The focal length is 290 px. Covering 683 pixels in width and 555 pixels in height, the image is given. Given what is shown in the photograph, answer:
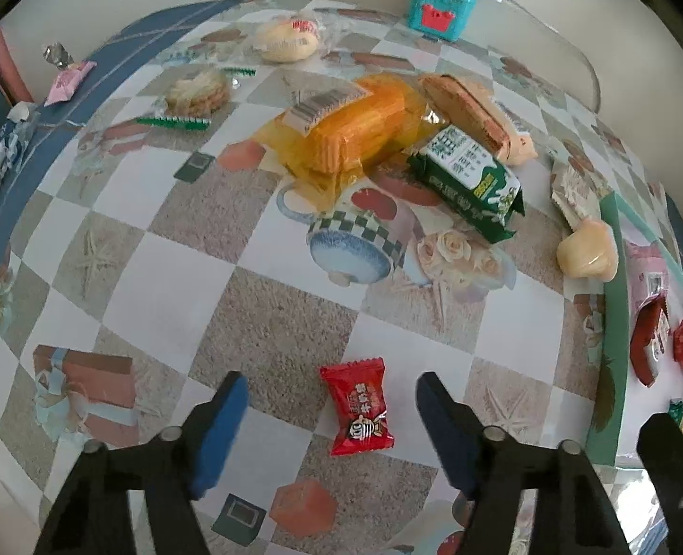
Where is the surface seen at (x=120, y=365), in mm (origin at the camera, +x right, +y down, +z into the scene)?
(-118, 45, 117)

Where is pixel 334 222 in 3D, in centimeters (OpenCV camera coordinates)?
(-0.4, -3.0, 15.6)

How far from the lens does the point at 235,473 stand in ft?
0.349

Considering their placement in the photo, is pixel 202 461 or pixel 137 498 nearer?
pixel 202 461

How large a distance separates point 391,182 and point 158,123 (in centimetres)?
17.6

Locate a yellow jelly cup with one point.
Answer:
[589, 255]

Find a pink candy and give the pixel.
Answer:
(69, 82)

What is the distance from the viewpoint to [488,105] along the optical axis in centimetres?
16.8

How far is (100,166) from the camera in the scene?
0.523 feet

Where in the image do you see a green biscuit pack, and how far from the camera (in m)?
(471,184), 0.147 m

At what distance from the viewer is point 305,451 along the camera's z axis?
11.5 centimetres

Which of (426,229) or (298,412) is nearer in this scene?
(298,412)

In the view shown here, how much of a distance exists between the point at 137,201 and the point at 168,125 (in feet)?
0.212

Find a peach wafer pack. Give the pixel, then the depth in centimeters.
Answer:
[473, 113], 16.9 centimeters

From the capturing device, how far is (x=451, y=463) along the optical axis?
7.1cm

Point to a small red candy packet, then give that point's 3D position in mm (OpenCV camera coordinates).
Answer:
[357, 409], at (7, 54, 111)

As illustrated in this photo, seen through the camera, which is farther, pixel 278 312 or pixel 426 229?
pixel 426 229

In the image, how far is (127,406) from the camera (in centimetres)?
11.0

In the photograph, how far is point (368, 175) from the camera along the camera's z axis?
0.170m

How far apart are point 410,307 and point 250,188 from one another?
0.112 m

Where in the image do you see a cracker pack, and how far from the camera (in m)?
(196,92), 0.162 m

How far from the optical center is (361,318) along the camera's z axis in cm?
14.0

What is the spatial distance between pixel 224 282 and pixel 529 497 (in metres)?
0.221
